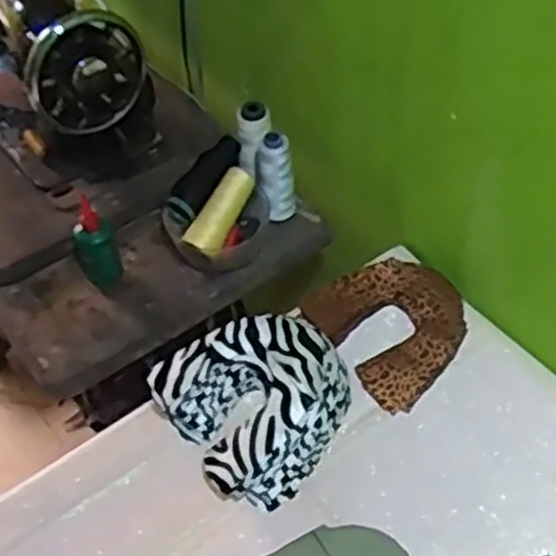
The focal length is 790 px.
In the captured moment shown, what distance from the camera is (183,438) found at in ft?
2.537

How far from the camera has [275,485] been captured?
0.727 metres

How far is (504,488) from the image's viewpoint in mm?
724

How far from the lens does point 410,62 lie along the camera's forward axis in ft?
2.668

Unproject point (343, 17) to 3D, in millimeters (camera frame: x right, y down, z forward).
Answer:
(72, -277, 878)

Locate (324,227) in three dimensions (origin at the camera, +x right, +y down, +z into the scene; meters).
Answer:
(0.060, -0.060, 1.001)

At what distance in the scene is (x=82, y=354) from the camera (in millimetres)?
856

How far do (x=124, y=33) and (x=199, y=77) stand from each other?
0.221 metres

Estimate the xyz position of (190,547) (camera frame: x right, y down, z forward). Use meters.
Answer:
(-0.081, 0.249, 0.706)

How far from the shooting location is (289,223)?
97.4 cm

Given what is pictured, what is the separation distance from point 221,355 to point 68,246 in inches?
10.76

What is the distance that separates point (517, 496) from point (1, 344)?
132.5 centimetres

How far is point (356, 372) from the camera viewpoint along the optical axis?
0.823 metres

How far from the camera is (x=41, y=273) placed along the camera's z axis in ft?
3.072

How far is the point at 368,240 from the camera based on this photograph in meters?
1.050

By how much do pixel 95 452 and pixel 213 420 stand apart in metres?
0.119
